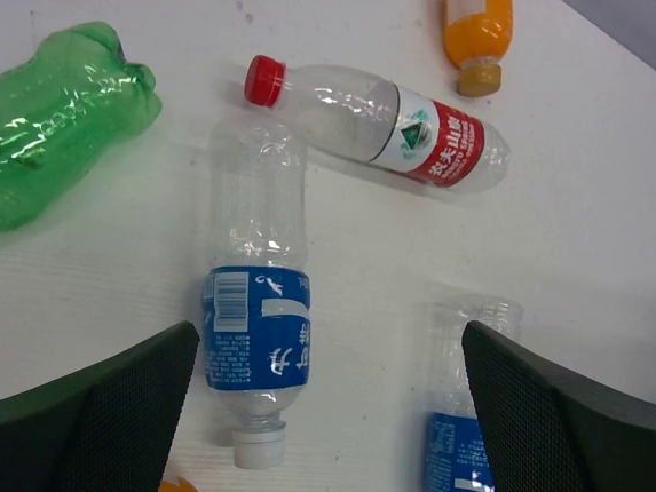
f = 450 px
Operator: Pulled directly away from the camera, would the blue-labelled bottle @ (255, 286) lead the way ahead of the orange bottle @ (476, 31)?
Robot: No
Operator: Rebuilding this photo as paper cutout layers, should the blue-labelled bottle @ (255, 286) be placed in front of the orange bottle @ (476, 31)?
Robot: Yes
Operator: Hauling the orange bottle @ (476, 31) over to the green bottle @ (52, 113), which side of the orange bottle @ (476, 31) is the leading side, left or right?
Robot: Left
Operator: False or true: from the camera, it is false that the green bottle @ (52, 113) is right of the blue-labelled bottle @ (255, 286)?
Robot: True
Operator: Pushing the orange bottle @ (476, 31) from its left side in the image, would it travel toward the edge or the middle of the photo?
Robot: The edge
